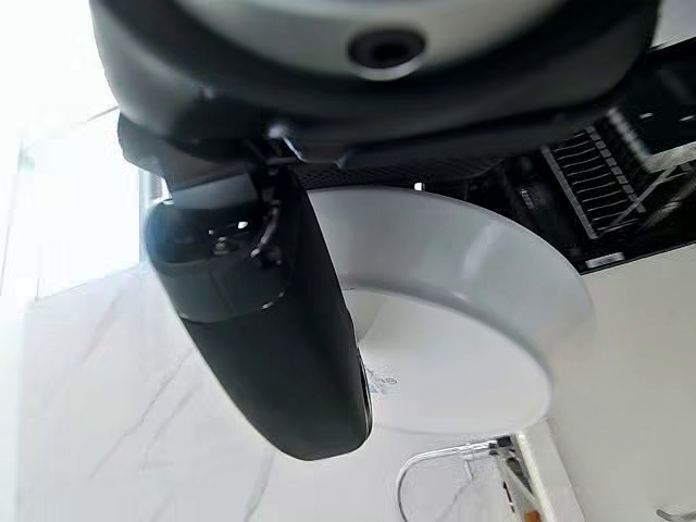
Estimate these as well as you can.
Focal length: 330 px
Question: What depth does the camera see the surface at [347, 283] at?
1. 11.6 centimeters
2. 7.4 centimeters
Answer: 1. 11.6 centimeters

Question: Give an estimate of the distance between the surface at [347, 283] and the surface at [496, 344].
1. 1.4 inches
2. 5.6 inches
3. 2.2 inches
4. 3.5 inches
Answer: 3. 2.2 inches

